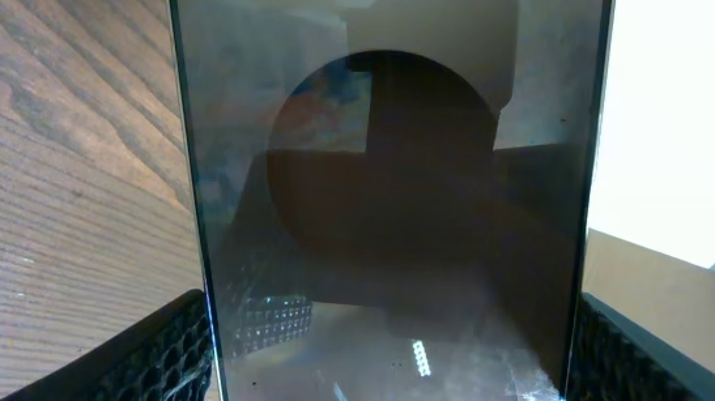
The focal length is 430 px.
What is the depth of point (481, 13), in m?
0.074
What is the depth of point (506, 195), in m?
0.083
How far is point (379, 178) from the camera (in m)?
0.083
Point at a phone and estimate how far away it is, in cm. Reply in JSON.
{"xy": [391, 54], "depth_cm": 7.6}
